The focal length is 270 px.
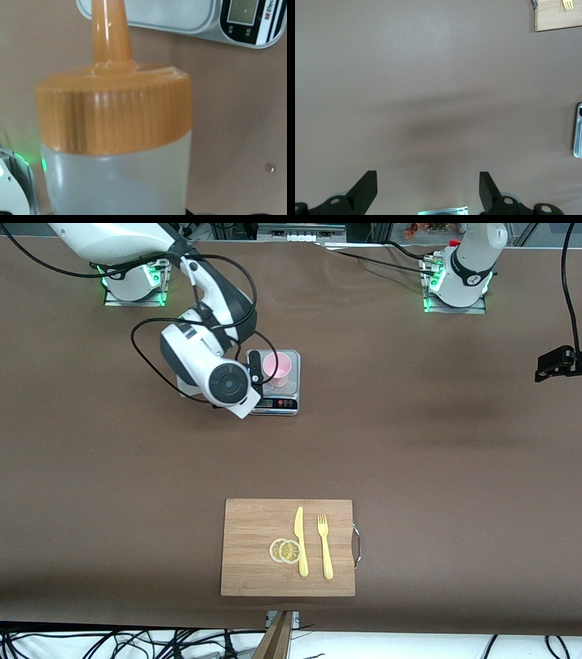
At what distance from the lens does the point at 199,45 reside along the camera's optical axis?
0.262m

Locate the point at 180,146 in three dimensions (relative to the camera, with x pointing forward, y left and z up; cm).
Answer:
(28.9, -3.9, -4.2)

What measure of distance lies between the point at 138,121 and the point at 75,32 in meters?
0.301

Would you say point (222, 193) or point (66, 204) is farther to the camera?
point (222, 193)

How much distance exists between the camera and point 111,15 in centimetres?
9.7

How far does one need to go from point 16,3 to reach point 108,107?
0.387 meters

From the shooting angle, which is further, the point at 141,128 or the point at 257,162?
the point at 257,162

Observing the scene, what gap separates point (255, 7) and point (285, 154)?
0.470 feet

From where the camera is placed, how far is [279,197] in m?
0.275

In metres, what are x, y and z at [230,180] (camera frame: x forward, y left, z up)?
(0.300, -0.098, -0.082)

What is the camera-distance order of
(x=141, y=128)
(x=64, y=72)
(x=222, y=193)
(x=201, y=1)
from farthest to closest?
(x=64, y=72)
(x=222, y=193)
(x=201, y=1)
(x=141, y=128)

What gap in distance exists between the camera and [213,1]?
0.671 ft

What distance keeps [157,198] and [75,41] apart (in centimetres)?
30.2

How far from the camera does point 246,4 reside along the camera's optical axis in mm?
207

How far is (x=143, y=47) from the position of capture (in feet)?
0.980

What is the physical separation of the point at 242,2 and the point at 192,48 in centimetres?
7.2

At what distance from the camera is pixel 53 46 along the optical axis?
1.234 ft

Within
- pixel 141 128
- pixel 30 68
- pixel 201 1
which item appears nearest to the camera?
pixel 141 128

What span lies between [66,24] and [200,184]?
0.261m

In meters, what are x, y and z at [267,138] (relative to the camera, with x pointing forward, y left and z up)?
(0.259, -0.121, -0.030)

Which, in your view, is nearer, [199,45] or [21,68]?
[199,45]

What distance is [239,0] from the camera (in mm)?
208

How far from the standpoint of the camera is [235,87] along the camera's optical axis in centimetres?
25.8
